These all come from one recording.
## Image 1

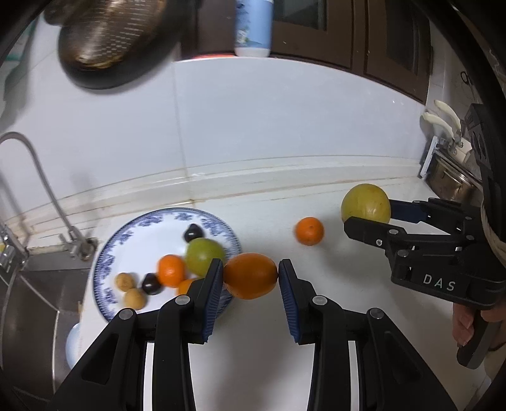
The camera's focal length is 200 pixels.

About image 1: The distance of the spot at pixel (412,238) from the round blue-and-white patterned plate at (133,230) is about 34.7 centimeters.
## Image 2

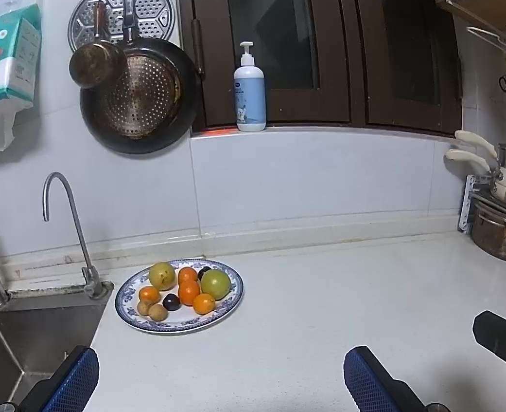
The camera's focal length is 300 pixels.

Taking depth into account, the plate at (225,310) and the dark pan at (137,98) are 38.5 centimeters apart.
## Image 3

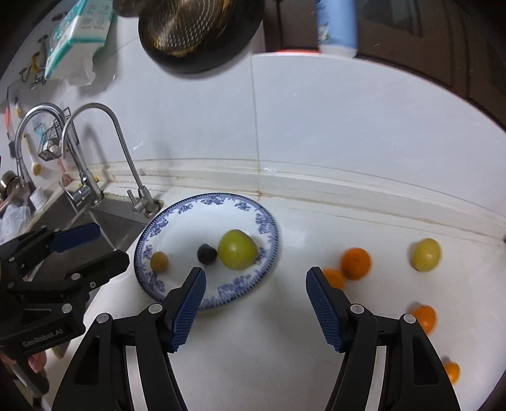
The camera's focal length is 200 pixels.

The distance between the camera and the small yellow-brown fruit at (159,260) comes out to 23.2 centimeters.
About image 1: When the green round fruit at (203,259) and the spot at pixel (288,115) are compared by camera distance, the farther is the spot at pixel (288,115).
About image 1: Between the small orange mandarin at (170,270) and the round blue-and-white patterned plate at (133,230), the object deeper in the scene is the round blue-and-white patterned plate.
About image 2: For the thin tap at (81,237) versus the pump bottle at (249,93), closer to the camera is the thin tap.
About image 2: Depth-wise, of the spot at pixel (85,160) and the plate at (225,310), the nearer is the plate at (225,310).
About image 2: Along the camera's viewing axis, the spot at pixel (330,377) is 30.7 centimeters out.
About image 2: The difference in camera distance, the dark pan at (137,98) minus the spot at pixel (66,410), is 41.4 centimeters.
